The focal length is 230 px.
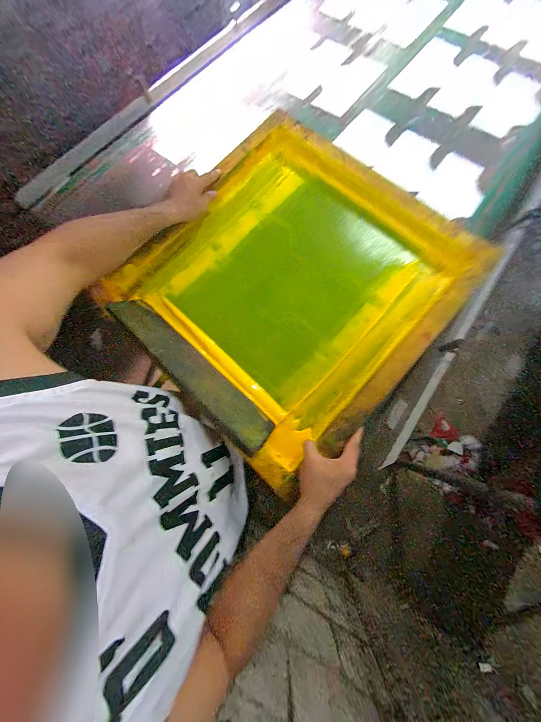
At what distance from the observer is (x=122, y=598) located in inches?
6.72

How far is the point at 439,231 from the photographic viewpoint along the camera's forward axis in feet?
1.688

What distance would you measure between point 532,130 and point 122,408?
1.542 meters

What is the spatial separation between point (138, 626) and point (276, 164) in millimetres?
845

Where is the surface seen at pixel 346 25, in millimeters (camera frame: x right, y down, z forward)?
(336, -1478, 1007)

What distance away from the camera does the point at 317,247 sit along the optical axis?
22.03 inches

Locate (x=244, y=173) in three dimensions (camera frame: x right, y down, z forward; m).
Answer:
(-0.066, -0.486, 0.592)

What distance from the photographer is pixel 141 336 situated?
43.8 centimetres

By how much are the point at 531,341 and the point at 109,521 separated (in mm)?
1089

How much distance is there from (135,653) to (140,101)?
133.7 cm

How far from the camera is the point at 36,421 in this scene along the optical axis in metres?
0.184

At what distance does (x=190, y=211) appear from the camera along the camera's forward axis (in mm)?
509

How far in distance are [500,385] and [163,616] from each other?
101.1cm

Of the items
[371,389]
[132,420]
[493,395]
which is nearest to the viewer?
[132,420]

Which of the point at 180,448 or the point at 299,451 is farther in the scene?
the point at 299,451

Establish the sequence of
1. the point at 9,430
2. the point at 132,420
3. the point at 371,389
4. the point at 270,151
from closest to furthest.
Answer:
the point at 9,430, the point at 132,420, the point at 371,389, the point at 270,151

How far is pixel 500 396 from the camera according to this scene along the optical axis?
734mm

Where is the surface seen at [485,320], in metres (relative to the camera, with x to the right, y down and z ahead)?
(0.738, -0.138, 0.782)

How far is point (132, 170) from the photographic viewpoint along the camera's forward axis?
0.747 m

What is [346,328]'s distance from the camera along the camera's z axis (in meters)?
0.508

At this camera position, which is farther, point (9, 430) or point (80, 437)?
point (80, 437)

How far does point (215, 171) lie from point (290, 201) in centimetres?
19.7

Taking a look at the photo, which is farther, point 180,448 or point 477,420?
point 477,420
